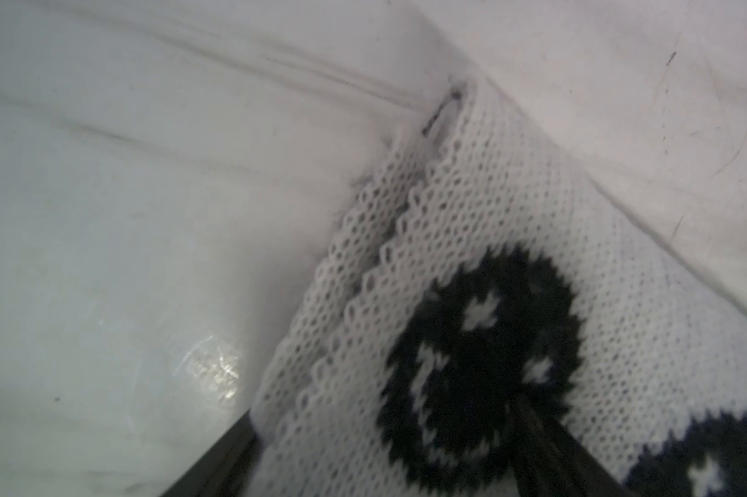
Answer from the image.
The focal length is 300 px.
(1) To get the knit @ [491, 254] straight ahead of the gripper, up or down in its camera view?
Solution: up
(2) Need the left-right offset of the knit @ [491, 254] wrt the fingertips. Answer in cm. A rough figure will do. Positive means right.
Solution: 2
